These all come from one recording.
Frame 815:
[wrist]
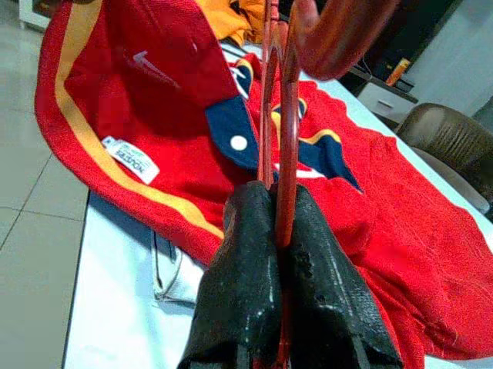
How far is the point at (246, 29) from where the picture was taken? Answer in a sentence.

The camera is 32.3 inches from the point at (246, 29).

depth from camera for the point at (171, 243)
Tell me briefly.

Depth: 8.4 inches.

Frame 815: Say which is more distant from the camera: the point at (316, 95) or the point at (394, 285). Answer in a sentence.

I'd go with the point at (316, 95).

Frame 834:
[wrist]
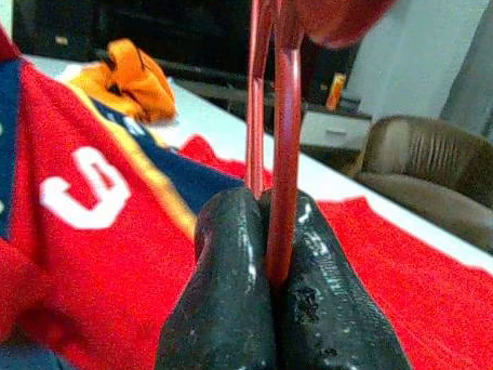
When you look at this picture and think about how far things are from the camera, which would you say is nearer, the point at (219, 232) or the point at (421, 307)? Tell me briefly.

Going with the point at (219, 232).

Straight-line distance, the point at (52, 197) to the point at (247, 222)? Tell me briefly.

Estimated: 7.9 inches.

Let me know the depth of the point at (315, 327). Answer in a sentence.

That's 2.4 inches.

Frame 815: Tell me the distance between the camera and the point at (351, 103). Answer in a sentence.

The camera is 33.5 inches from the point at (351, 103).

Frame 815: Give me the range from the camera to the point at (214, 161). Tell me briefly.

Roughly 9.9 inches from the viewpoint.

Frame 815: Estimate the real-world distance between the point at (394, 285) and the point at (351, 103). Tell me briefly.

Around 27.4 inches, point to point.

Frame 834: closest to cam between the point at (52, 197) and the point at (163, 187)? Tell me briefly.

Looks like the point at (52, 197).

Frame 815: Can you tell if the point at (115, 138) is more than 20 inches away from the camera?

no

